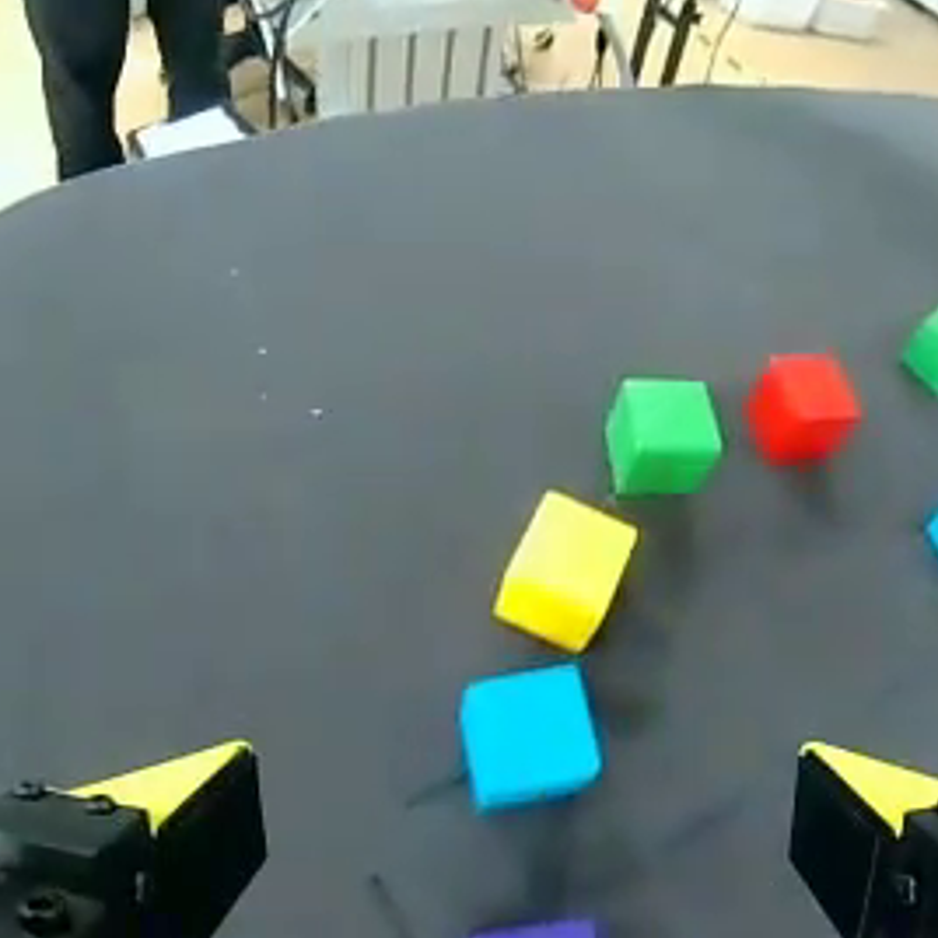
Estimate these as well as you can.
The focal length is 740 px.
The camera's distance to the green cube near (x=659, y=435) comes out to 239mm.
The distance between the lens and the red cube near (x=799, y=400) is 259mm.
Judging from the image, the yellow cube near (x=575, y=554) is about 41mm long.
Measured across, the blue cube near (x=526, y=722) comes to 33mm.
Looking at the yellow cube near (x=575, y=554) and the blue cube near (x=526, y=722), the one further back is the yellow cube.
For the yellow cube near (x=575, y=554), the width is 29mm.
